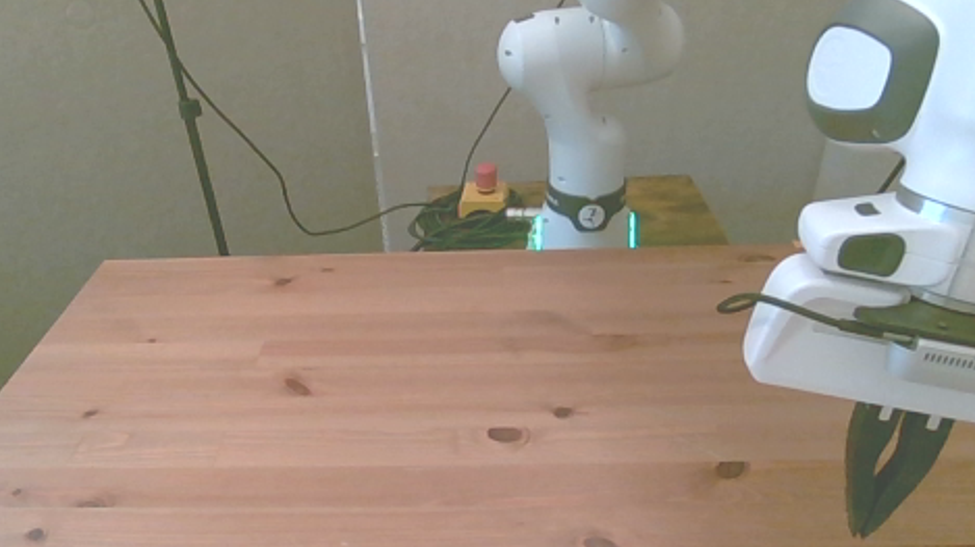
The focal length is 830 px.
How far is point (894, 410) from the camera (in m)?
0.486
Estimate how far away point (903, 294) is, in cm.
44.5
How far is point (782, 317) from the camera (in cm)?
46.7
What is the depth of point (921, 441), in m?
0.489
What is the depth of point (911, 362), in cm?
46.6
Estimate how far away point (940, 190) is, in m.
0.423
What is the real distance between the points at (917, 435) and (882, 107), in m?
0.193
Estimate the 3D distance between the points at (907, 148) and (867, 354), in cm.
11.6
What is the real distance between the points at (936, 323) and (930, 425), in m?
0.067
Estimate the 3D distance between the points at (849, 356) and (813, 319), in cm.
3.1
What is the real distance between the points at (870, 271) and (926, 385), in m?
0.085
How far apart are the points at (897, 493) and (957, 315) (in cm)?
12.7
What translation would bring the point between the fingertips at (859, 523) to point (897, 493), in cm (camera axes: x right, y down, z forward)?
1.1, -2.4, -2.4
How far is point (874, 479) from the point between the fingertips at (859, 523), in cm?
4.1
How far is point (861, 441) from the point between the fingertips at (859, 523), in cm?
6.5
